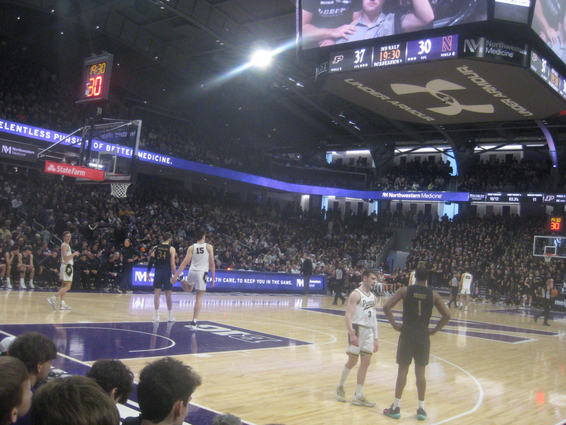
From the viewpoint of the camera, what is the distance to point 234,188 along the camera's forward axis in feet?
123

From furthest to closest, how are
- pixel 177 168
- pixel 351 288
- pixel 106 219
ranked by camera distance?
pixel 177 168 > pixel 351 288 > pixel 106 219

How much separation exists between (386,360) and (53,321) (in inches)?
237

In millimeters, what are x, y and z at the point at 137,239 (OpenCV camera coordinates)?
(-5800, 1090, 19531)

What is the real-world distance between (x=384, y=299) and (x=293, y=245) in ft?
22.5

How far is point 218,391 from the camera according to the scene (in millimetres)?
5559

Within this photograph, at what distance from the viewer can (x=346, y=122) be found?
35.2 metres

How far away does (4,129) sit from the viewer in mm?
20625

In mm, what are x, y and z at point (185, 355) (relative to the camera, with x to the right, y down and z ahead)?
(-1429, 2105, 7227)

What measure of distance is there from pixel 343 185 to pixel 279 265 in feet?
52.3

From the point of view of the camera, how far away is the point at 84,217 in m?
18.9

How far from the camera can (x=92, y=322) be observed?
921 centimetres

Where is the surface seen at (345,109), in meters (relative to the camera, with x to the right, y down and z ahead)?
(4.18, -6.87, 32.69)

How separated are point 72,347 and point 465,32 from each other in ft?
36.9

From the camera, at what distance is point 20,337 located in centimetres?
272

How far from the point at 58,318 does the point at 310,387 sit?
18.2 feet

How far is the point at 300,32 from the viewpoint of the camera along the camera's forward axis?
14.2 meters

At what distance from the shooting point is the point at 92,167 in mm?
15148

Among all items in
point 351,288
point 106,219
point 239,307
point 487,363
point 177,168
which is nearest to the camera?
point 487,363

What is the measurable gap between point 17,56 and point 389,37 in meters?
20.7

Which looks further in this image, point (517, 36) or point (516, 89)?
point (516, 89)

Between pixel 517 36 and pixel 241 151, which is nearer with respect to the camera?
pixel 517 36

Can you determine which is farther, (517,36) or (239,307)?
(239,307)
